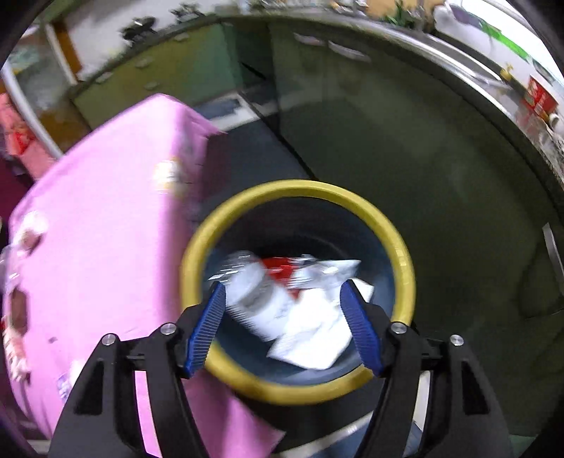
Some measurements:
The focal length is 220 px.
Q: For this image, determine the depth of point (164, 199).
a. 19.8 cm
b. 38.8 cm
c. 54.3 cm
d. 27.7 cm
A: a
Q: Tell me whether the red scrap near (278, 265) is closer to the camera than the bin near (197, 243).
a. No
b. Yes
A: a
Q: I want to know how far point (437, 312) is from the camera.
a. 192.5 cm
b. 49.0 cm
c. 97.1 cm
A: b
